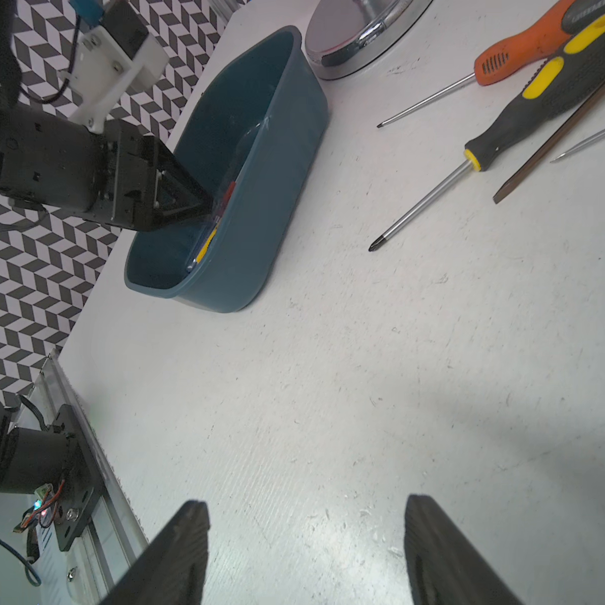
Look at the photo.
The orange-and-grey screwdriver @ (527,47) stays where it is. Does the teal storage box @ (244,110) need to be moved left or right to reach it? right
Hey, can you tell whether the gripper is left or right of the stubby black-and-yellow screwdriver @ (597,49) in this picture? left
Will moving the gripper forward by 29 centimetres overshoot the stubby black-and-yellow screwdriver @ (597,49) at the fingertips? yes
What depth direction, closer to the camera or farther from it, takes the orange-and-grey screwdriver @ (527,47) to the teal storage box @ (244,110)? farther
